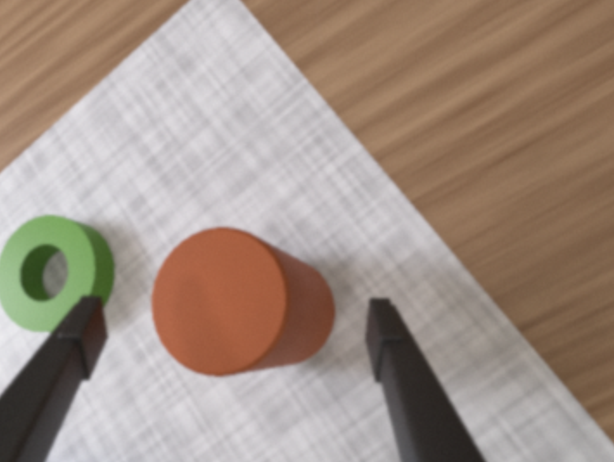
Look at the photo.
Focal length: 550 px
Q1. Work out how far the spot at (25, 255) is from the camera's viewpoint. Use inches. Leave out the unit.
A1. 11.7

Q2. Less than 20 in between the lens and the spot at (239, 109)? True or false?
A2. True

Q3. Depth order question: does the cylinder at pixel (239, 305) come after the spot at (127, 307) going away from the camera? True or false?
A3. False

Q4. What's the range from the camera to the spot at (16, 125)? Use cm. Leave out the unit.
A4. 33.9

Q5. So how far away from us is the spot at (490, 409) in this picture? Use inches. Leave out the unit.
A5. 9.7

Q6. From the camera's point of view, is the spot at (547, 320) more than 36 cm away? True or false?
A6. False

